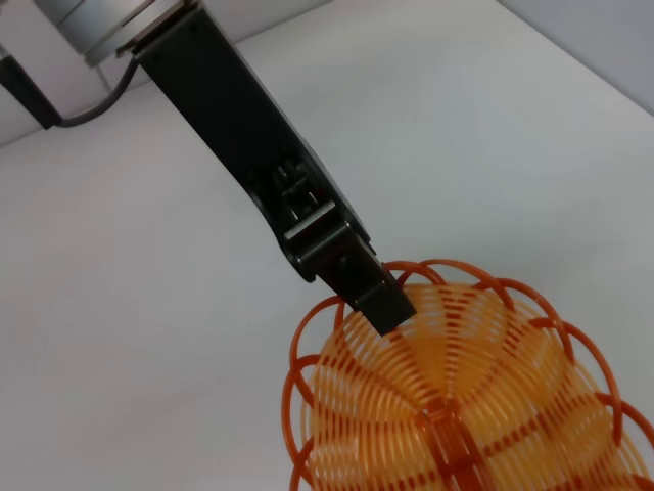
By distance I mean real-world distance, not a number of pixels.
**Compute the norm of the vector from the point at (x=26, y=454) to the point at (x=534, y=280).**
Approximately 0.36 m.

**From the camera, how far is the point at (x=534, y=280)?**
Approximately 0.43 m.

**Camera-to-point at (x=631, y=67) range?**
Approximately 0.51 m.

**Estimate how far from the lens the point at (x=651, y=58) is.**
Approximately 0.49 m.

